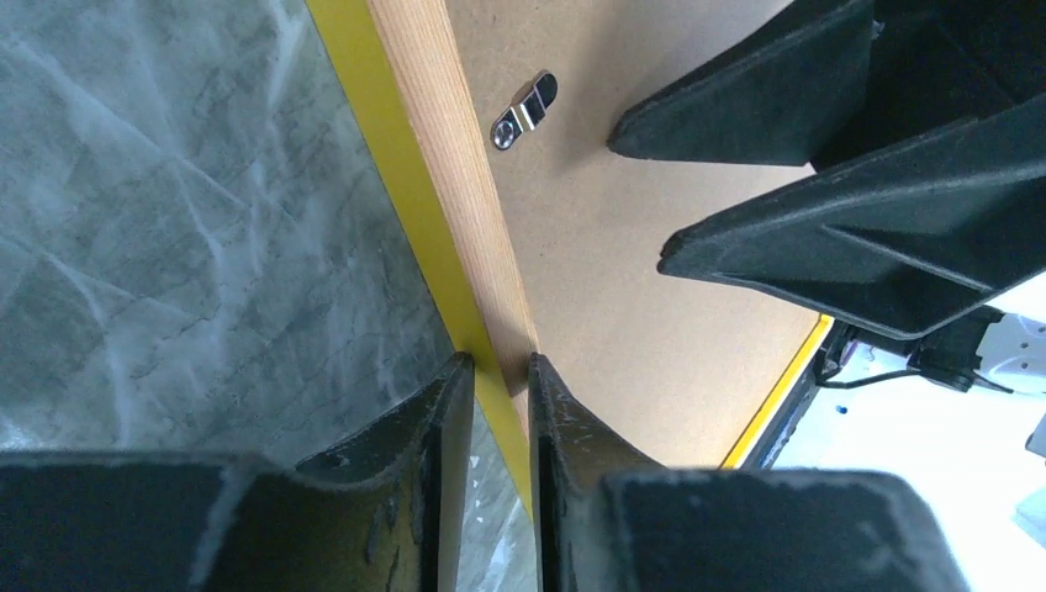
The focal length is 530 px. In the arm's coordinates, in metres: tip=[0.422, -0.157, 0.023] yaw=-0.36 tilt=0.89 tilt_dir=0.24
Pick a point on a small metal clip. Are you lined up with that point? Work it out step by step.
Small metal clip: at (521, 117)
Going straight down, the gripper lands at: (499, 361)
Error right in the picture ≈ 0.008 m
Error up in the picture ≈ 0.065 m
Picture right, in the arm's axes = (cos(yaw), sin(yaw)) = (cos(-0.36), sin(-0.36)) = (0.936, -0.352)
Picture up, in the arm's axes = (-sin(yaw), cos(yaw)) = (0.352, 0.936)
Move = error right × picture right + error up × picture up = 0.008 × (0.936, -0.352) + 0.065 × (0.352, 0.936) = (0.030, 0.058) m
Goal = tip + move = (0.422, -0.157) + (0.030, 0.058) = (0.452, -0.099) m
Length of the move = √(0.030² + 0.058²) = 0.065 m
Lined up (within 0.02 m)? 0.065 ≥ 0.02, so no
